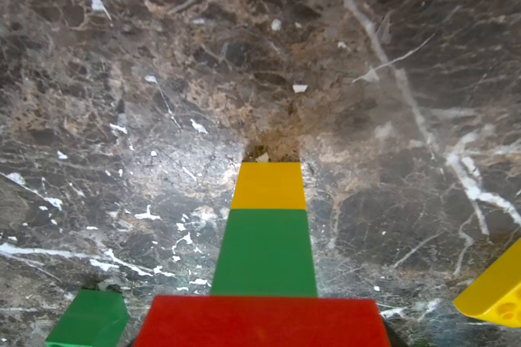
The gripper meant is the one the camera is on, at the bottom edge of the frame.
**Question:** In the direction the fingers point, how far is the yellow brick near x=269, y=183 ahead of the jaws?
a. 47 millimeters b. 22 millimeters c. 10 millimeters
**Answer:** a. 47 millimeters

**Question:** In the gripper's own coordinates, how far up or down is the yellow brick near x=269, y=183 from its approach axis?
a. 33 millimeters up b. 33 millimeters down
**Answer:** a. 33 millimeters up

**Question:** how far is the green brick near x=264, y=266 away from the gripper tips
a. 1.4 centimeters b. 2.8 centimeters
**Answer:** b. 2.8 centimeters

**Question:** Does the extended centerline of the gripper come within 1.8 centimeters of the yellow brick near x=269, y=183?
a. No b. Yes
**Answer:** a. No

